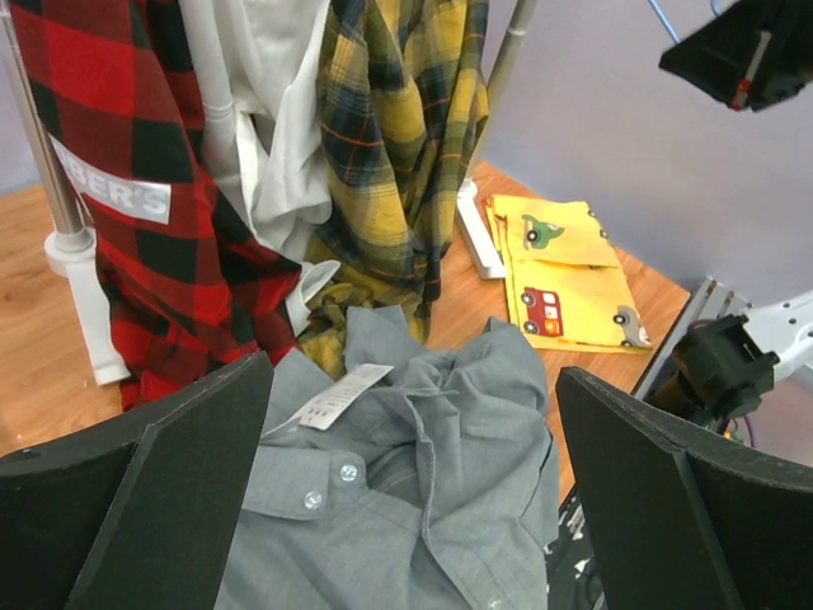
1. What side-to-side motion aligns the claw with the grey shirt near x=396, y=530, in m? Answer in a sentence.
Taken left-right from the claw, the grey shirt near x=396, y=530 is located 0.011 m to the left.
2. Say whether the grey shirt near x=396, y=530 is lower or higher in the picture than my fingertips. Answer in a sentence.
The grey shirt near x=396, y=530 is lower in the picture.
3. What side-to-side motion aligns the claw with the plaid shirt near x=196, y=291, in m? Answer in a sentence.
Taken left-right from the claw, the plaid shirt near x=196, y=291 is located 0.156 m to the left.
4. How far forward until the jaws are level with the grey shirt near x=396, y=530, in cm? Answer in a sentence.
Along the gripper's pointing direction, the grey shirt near x=396, y=530 lies ahead of the fingertips by 1.3 cm.
